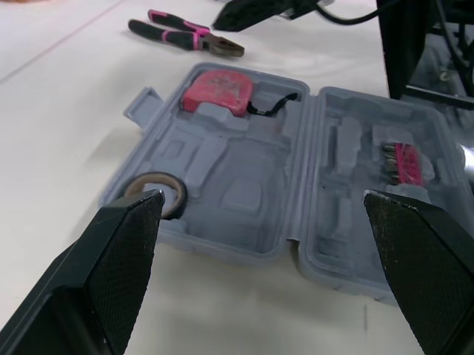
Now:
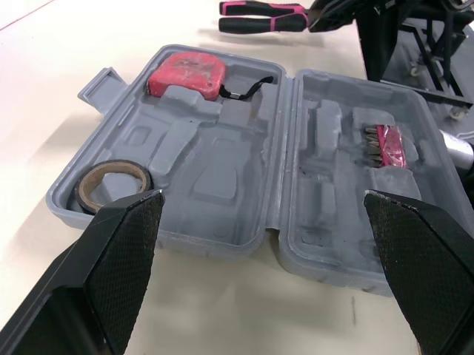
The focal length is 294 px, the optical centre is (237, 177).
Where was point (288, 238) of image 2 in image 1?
[307, 249]
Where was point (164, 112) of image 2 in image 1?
[197, 127]
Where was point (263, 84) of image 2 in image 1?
[287, 101]
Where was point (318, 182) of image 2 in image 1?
[337, 197]
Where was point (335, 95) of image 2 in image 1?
[356, 112]
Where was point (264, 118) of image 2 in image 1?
[288, 135]
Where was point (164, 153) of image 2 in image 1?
[197, 166]
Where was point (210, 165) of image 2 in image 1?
[237, 178]
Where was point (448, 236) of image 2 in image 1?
on the gripper
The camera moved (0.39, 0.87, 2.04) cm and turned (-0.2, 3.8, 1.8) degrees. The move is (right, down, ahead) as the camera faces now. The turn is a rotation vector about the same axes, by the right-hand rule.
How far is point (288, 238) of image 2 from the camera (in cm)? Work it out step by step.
In image 1: (307, 249)
Lens distortion: small
With the camera's turn undone = (307, 249) rotated by (0.2, -3.8, -1.8) degrees = (289, 245)
Shift in y = 245 - 238 = 7 px, too small to triangulate
Estimated depth ~ 15.5 cm
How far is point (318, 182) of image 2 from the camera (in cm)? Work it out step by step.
In image 1: (337, 197)
Lens distortion: small
With the camera's turn undone = (337, 197) rotated by (0.2, -3.8, -1.8) degrees = (316, 193)
Shift in y = 193 - 182 = 11 px
Pixels from centre = 193 - 177 = 16 px
Depth = (focal length * move down - pixels from centre * move ahead) / shift = (294 * 0.87 - 16 * 2.04) / 11 = (255.78 - 32.64) / 11 = 223.14 / 11 = 20.3 cm
